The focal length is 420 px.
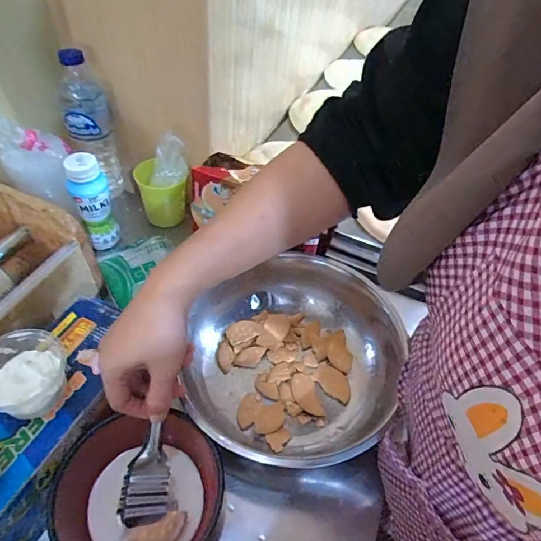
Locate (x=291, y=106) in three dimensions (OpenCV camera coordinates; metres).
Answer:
(0.043, -0.339, 0.864)

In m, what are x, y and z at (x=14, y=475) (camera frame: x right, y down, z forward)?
(-0.208, 0.166, 0.339)

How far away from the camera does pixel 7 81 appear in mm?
543

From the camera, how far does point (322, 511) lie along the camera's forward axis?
0.43m

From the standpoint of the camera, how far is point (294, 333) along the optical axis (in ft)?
1.81

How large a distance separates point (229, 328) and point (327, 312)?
12.9 cm

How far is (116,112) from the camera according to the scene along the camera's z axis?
2.189 feet

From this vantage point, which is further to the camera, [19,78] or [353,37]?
[353,37]

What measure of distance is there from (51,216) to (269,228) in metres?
0.28

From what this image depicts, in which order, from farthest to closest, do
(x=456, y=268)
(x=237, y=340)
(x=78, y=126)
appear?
(x=78, y=126) > (x=237, y=340) > (x=456, y=268)

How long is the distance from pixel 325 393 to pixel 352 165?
0.28 m

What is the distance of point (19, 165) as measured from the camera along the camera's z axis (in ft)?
1.78

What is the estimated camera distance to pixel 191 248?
0.33 m

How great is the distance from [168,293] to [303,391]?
0.24m

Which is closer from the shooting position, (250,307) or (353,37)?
(250,307)

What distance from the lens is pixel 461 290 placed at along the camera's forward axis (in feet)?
0.71

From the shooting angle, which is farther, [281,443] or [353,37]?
[353,37]

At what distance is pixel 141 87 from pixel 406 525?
0.68 metres

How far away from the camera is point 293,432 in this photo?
0.46m

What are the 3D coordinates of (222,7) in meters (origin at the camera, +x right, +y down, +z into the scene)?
(-0.058, -0.318, 0.503)

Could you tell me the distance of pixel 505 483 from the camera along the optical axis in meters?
0.19

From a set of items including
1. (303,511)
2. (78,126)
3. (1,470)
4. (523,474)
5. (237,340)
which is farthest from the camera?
(78,126)

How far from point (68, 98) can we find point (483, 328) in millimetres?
628
